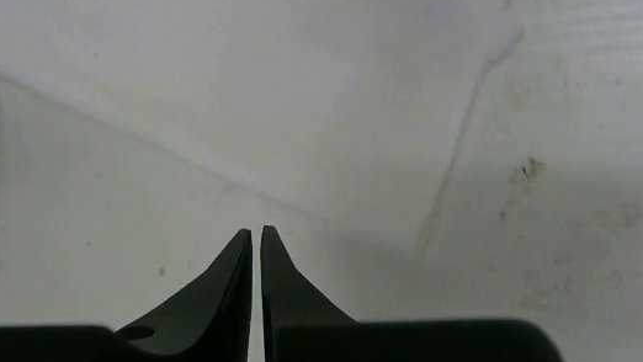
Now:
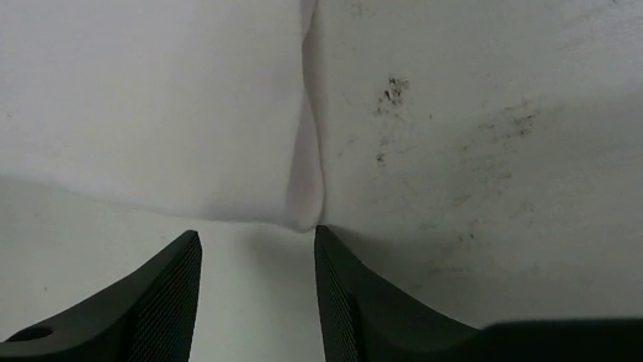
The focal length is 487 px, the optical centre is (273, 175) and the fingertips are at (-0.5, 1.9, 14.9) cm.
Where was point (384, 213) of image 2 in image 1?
[493, 255]
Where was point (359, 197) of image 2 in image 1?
[473, 237]
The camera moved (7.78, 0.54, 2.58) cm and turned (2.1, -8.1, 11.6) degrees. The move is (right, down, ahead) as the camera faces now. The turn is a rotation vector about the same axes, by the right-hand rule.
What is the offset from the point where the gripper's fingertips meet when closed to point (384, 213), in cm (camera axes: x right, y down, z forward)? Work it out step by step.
Same point in image 1: (493, 255)
Lens distortion: small
Corrected for the turn = (493, 255) rotated by (-2.1, 8.1, -11.6) degrees = (598, 223)
Disparity in x = 598 - 384 = 214 px
Pixels from centre = 598 - 273 = 325 px
Depth = (focal length · move right - pixels from centre · move ahead) / disparity = (487 · 7.78 - 325 · 2.58) / 214 = (3788.86 - 838.5) / 214 = 2950.36 / 214 = 13.8 cm
Right of the camera = (x - centre x) · depth / focal length = (384 - 273) · 13.8 / 487 = 3.1 cm
Down from the camera = (y - centre y) · depth / focal length = (213 - 175) · 13.8 / 487 = 1.1 cm
Offset = (right, down, depth) - fingertips = (3.1, 1.1, 13.8) - (-0.5, 1.9, 14.9) = (3.6, -0.8, -1.1) cm
If I closed now, would that point be between the fingertips? maybe
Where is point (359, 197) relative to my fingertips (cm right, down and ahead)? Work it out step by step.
Same point in image 1: (473, 237)
Lens distortion: small
Corrected for the turn = (473, 237) rotated by (-2.1, 8.1, -11.6) degrees = (571, 208)
Disparity in x = 571 - 359 = 212 px
Pixels from centre = 571 - 273 = 298 px
Depth = (focal length · move right - pixels from centre · move ahead) / disparity = (487 · 7.78 - 298 · 2.58) / 212 = (3788.86 - 768.84) / 212 = 3020.02 / 212 = 14.2 cm
Right of the camera = (x - centre x) · depth / focal length = (359 - 273) · 14.2 / 487 = 2.5 cm
Down from the camera = (y - centre y) · depth / focal length = (197 - 175) · 14.2 / 487 = 0.6 cm
Offset = (right, down, depth) - fingertips = (2.5, 0.6, 14.2) - (-0.5, 1.9, 14.9) = (3.0, -1.3, -0.7) cm
If I closed now, would that point be between the fingertips? maybe
